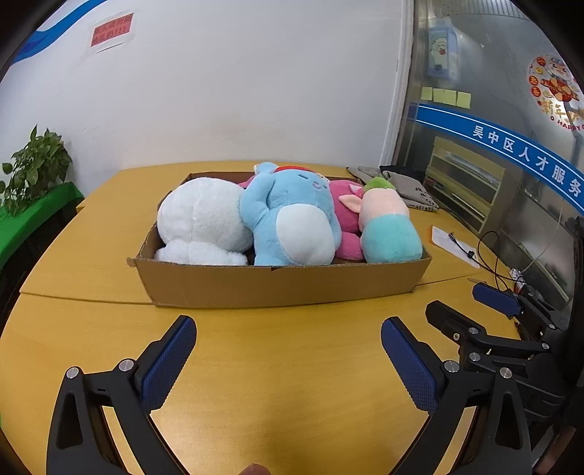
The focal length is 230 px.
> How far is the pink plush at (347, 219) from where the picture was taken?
about 424 millimetres
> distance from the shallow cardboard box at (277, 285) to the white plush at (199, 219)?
about 134 millimetres
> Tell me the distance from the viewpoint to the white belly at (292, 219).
about 292 millimetres
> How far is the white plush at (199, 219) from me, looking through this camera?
about 276 millimetres
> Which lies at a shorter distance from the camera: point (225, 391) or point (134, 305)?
point (225, 391)
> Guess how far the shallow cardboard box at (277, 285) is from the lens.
about 284 millimetres
